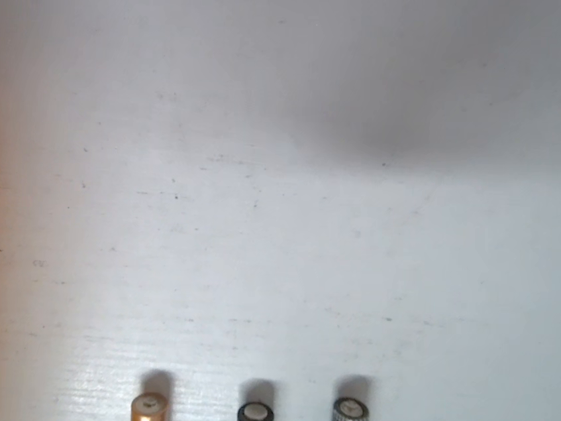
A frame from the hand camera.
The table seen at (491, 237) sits 167 millimeters from the camera.
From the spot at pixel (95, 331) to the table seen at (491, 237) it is 148 millimeters.
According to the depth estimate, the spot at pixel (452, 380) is 176 millimeters from the camera.
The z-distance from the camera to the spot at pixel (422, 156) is 159 millimeters.
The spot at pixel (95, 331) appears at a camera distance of 161 millimeters.
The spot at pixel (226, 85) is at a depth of 149 millimeters.
